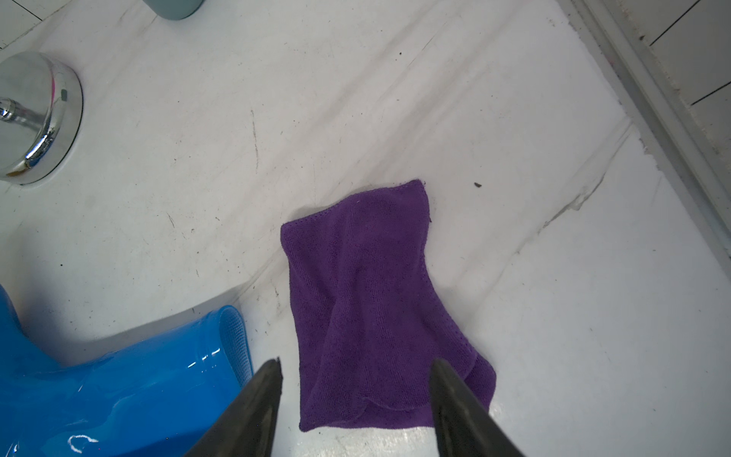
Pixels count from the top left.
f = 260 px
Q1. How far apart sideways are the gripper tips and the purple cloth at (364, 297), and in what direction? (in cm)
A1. Right: 0.4 cm

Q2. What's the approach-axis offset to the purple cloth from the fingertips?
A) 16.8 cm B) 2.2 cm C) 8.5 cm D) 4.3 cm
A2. C

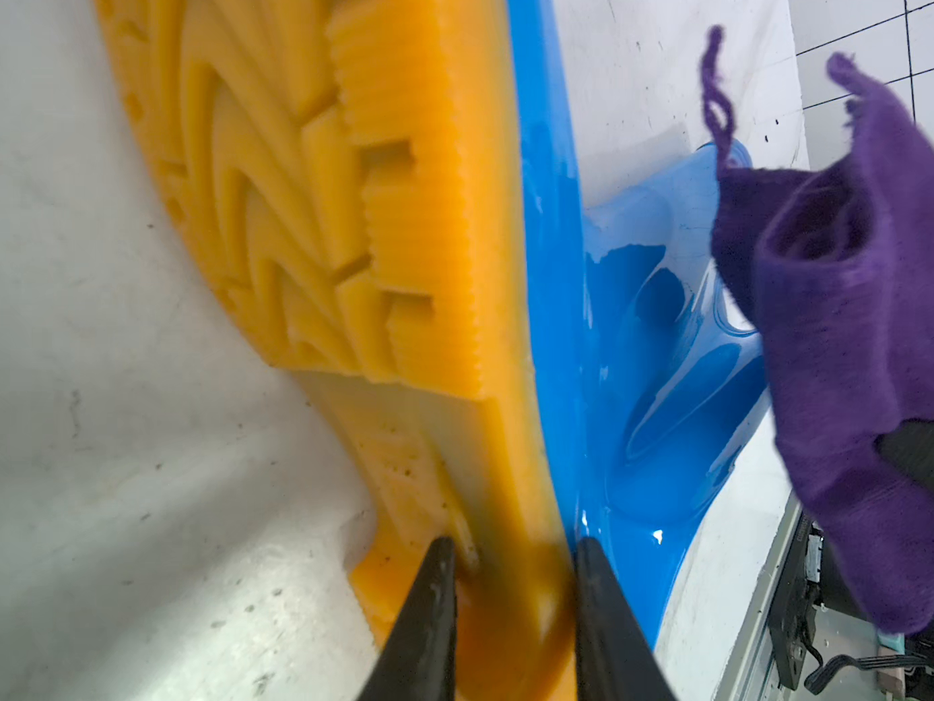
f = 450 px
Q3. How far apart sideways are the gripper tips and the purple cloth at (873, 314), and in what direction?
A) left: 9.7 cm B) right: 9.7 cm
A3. B

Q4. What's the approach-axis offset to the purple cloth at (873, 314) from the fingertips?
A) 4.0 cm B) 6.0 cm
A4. A

